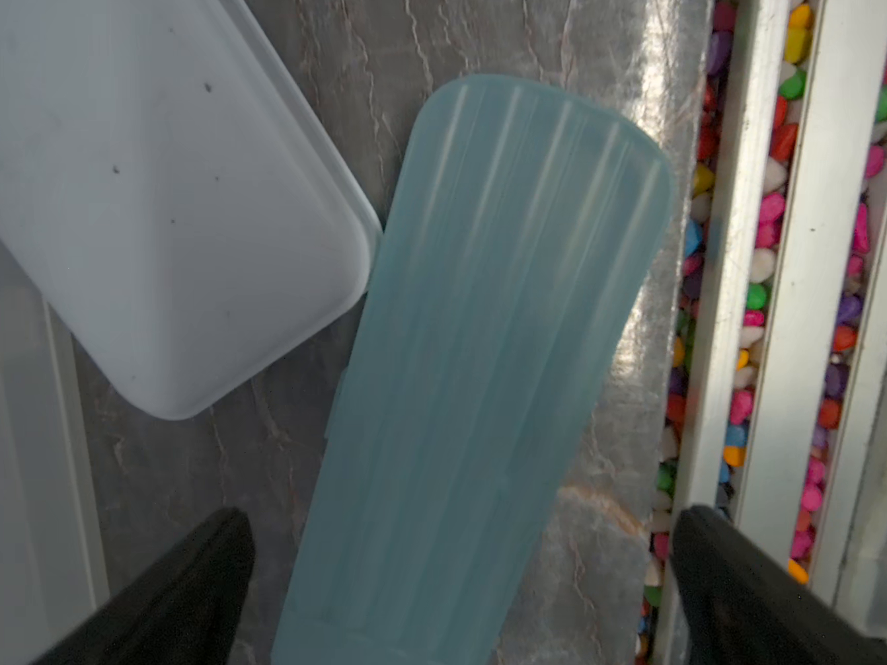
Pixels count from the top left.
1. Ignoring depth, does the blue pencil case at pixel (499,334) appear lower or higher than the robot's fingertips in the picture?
higher
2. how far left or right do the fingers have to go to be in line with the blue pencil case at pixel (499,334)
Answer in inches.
0.6 right
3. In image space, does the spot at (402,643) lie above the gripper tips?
nope
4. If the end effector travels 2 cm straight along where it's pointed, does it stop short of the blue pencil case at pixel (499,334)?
yep
